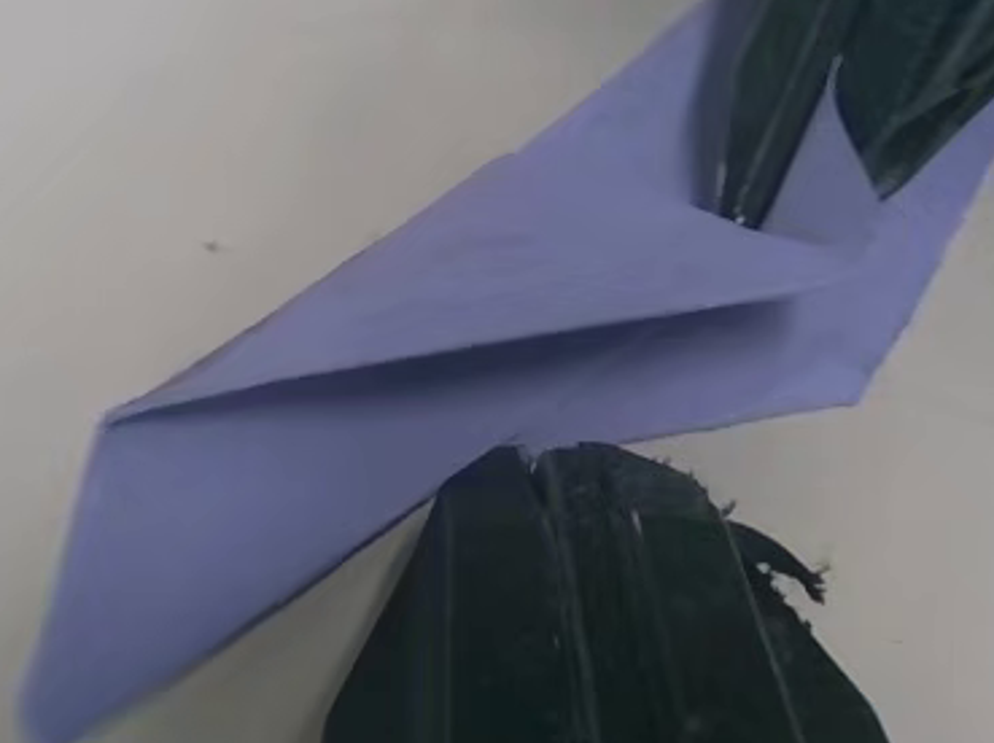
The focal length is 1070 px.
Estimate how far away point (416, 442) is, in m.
0.097
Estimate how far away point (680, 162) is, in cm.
11.5
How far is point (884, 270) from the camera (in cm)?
11.2
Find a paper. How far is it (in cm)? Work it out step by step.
Pixel: (251, 496)
Opposite edges: (24, 722), (852, 152)
Apparent span = sqrt((852 - 24)^2 + (722 - 152)^2) = 1005 px
True span: about 9.0 cm
Depth = focal length * true span / apparent span = 1070 * 9.0 / 1005 = 9.6 cm
